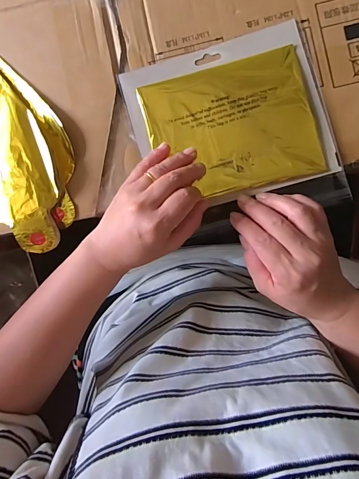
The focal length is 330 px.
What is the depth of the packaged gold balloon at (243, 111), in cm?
34.5
